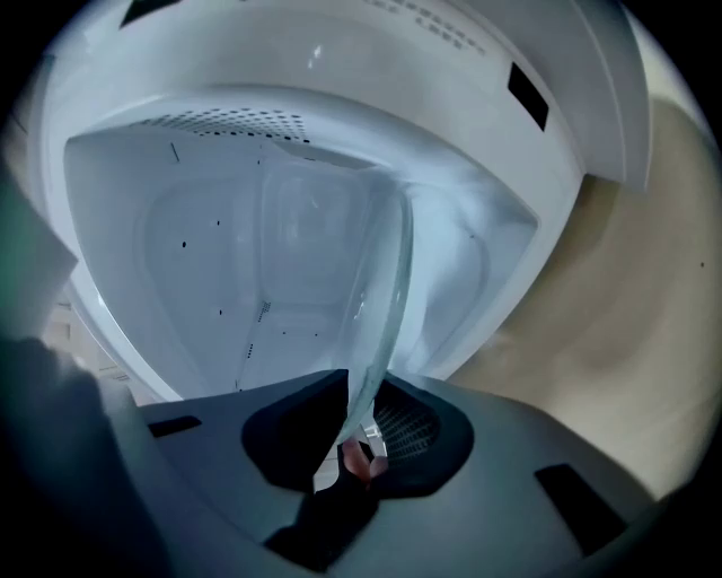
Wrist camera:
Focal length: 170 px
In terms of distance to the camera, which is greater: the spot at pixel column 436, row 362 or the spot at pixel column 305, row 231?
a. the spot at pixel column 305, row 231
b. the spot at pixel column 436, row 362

a.

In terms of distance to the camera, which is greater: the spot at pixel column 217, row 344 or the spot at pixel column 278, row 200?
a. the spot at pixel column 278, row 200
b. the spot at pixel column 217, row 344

a.

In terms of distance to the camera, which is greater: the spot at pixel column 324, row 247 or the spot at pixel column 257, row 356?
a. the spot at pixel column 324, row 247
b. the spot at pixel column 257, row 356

a.

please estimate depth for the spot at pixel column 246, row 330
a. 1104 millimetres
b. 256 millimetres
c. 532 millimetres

b.

